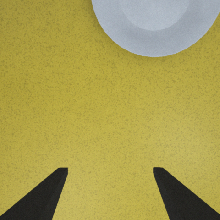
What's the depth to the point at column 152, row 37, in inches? 13.9in.
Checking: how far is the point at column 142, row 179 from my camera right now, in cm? 41.6cm.
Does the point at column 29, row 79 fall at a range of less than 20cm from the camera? No.
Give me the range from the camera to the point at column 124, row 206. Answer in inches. 16.9in.
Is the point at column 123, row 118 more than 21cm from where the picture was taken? Yes.
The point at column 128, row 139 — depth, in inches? 15.7in.
